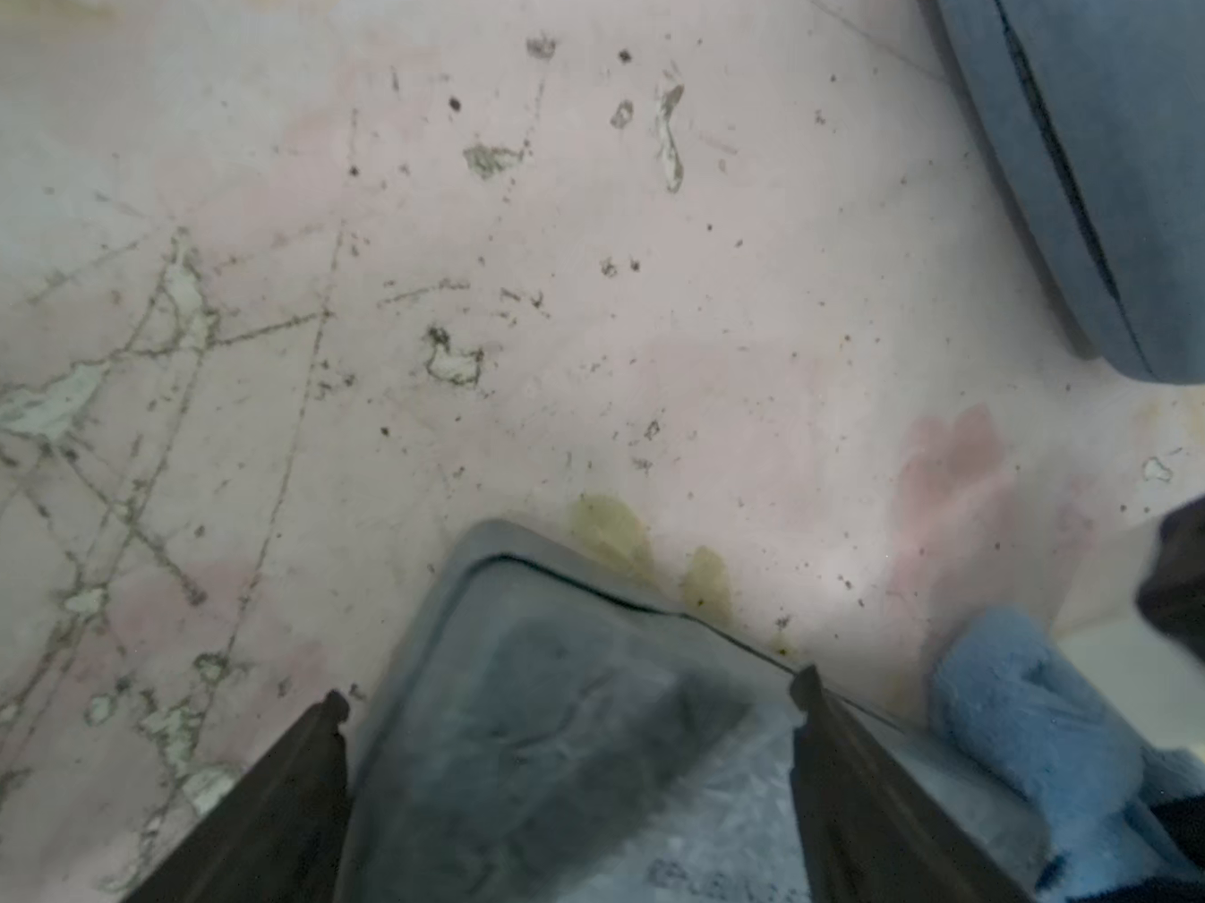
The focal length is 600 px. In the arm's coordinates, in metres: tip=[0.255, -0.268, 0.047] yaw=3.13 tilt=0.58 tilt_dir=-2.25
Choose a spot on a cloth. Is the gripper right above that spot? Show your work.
Cloth: at (1017, 709)
Where the gripper would land: (514, 649)
Error right in the picture ~ 0.127 m
Error up in the picture ~ -0.027 m
Picture right, in the arm's axes = (cos(yaw), sin(yaw)) = (cos(3.13), sin(3.13)) = (-1.000, 0.012)
Picture up, in the arm's axes = (-sin(yaw), cos(yaw)) = (-0.012, -1.000)
Move = error right * picture right + error up * picture up = 0.127 * (-1.000, 0.012) + (-0.027) * (-0.012, -1.000) = (-0.127, 0.029) m
New position = tip + move = (0.255, -0.268) + (-0.127, 0.029) = (0.128, -0.239) m
Length of the move = sqrt((-0.127)**2 + 0.029**2) = 0.130 m
Lined up (within 0.02 m)? 0.130 >= 0.02, so no
